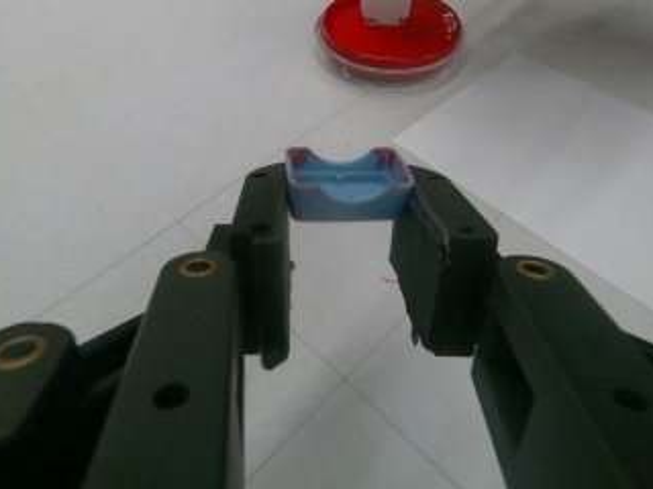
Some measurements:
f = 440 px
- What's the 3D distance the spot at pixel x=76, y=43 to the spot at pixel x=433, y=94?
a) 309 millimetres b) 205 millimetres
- b
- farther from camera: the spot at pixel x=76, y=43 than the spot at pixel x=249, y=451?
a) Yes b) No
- a
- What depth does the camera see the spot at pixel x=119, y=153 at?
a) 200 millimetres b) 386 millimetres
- a
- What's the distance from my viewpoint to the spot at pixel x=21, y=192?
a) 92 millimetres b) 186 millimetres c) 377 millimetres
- b
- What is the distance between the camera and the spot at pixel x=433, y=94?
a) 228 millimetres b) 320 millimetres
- a
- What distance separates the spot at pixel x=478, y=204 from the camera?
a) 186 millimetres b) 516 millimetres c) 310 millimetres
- a
